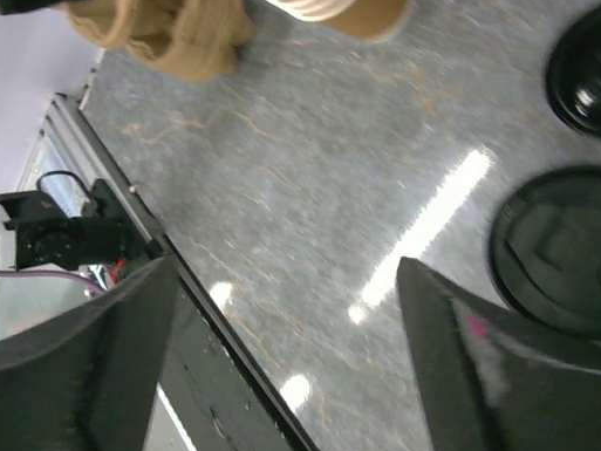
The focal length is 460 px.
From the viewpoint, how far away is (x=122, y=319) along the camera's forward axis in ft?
0.32

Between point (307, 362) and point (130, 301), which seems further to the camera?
point (307, 362)

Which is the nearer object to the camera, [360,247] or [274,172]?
[360,247]

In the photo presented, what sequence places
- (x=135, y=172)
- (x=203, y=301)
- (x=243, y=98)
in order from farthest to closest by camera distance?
(x=135, y=172)
(x=203, y=301)
(x=243, y=98)

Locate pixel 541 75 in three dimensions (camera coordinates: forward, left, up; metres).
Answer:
(0.317, -0.169, 0.105)

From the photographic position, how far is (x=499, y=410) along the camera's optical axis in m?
0.07

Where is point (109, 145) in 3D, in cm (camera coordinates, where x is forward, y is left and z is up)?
(64.5, 27.4, 11.4)

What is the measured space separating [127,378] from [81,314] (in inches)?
0.67

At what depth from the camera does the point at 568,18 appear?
1.010 feet

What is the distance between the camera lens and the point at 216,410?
0.50 metres

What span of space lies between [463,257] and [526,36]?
16.6 centimetres

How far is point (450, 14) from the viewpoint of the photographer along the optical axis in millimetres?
355

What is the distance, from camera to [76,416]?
0.251 ft

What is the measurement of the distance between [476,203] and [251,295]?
0.24 meters

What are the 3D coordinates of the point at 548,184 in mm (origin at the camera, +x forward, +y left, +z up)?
(225, -122, 20)

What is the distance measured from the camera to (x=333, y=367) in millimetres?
417

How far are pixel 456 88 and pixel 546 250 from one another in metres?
0.17

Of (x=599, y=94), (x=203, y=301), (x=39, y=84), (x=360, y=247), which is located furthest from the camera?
(x=39, y=84)

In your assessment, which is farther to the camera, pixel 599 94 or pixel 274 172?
pixel 274 172

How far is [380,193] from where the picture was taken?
0.39 meters

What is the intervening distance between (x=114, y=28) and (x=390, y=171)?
0.27 m

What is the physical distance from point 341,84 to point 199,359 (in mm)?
333

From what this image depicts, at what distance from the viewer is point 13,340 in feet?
0.28
